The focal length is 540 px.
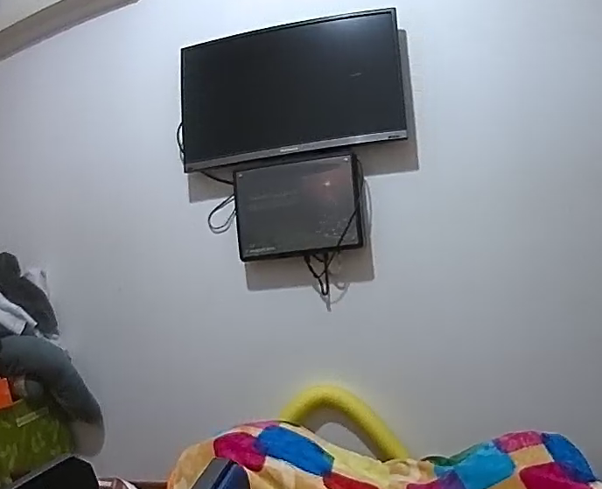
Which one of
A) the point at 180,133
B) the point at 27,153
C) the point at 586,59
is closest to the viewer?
the point at 586,59

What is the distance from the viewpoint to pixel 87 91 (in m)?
1.95

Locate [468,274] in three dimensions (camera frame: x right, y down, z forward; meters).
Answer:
(0.513, 0.088, 1.607)

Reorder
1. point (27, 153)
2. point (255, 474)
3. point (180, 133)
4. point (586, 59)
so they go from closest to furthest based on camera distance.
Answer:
point (255, 474), point (586, 59), point (180, 133), point (27, 153)

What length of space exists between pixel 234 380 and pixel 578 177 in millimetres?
1311

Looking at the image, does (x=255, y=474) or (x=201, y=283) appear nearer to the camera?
(x=255, y=474)

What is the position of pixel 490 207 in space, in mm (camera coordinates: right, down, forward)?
(576, -122, 1593)

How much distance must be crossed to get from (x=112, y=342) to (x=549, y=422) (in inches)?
61.45

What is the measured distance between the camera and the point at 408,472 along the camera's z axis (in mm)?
984

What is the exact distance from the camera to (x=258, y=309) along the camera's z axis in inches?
69.62

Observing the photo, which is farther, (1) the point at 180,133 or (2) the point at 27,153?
(2) the point at 27,153

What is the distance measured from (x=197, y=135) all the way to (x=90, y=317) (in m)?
0.78

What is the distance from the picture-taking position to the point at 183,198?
6.025 feet

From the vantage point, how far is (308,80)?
65.20 inches

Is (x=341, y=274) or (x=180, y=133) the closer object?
(x=341, y=274)

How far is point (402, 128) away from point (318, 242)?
42.6cm

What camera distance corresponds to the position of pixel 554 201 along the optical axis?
5.065 ft

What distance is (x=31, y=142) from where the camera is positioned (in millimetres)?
2014

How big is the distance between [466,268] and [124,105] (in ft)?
4.44

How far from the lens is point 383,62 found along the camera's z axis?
1.60 m

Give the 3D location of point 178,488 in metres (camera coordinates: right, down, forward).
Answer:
(-0.245, 0.432, 0.909)

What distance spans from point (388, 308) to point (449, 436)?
463mm

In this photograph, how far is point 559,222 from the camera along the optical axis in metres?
1.54
